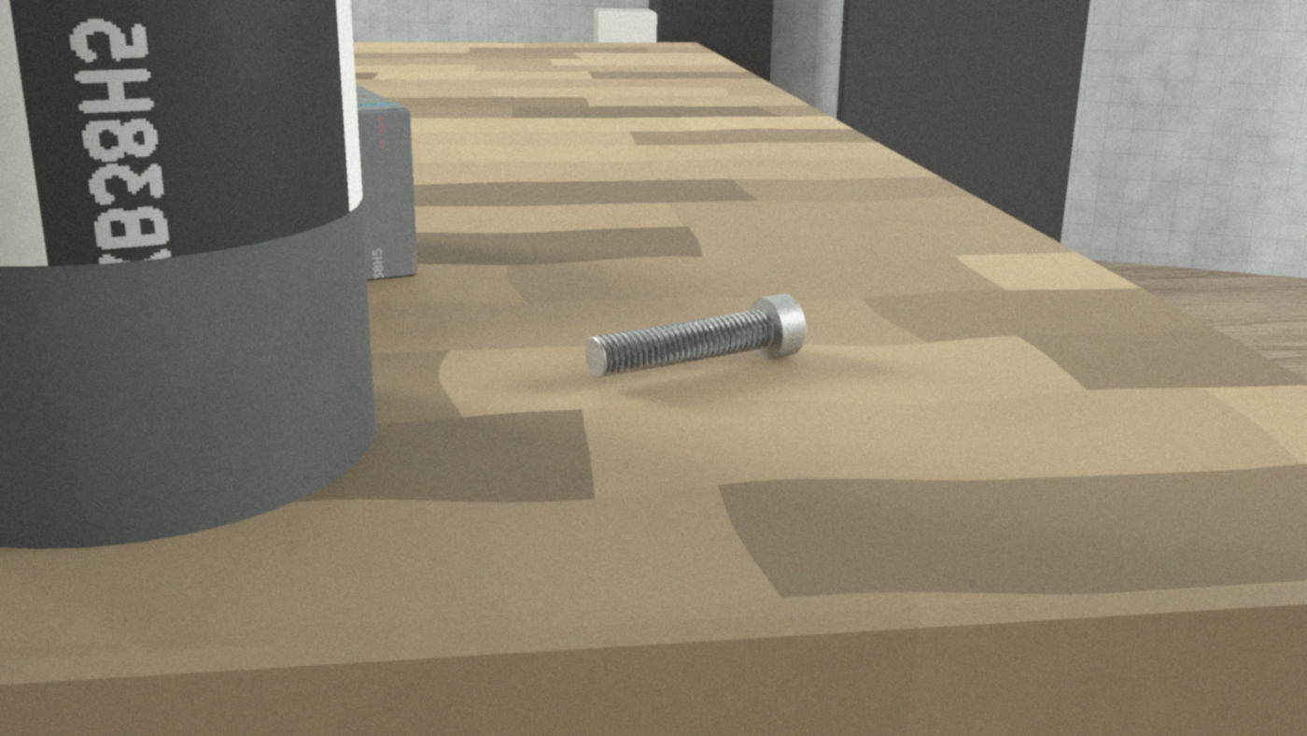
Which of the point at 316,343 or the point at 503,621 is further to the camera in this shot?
the point at 316,343

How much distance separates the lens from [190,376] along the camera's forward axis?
0.576 feet

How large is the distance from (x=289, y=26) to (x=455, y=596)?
0.262 feet

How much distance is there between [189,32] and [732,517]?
0.099 metres

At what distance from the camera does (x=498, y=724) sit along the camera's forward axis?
16.0 cm

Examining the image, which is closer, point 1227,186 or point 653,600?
point 653,600

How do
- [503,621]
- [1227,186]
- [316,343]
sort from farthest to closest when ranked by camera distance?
[1227,186], [316,343], [503,621]

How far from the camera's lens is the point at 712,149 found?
19.24 inches

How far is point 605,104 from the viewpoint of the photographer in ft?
1.979

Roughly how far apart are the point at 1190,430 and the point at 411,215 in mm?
179

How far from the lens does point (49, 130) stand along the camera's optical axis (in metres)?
0.159

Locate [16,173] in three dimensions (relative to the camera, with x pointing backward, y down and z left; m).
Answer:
(-0.160, -0.024, 0.079)

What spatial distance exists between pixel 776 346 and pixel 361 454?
8.7 centimetres

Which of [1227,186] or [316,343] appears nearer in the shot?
[316,343]

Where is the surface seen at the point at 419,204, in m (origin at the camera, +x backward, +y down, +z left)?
(-0.390, -0.050, 0.071)

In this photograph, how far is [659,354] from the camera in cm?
24.0

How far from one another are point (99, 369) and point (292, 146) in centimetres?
4.0

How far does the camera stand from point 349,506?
19.1 centimetres

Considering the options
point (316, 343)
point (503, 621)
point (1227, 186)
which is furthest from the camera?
point (1227, 186)

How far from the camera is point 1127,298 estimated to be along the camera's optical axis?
30.3 cm

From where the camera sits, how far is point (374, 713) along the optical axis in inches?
6.20

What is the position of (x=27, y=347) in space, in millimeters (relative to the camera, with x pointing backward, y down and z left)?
(-167, -3, 81)
